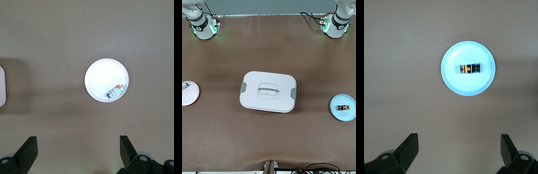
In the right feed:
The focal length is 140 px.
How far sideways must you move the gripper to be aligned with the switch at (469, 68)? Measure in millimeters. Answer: right by 14
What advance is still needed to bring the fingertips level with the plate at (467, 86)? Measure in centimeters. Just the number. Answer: 34.7
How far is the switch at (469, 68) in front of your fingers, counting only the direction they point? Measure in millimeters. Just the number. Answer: 306
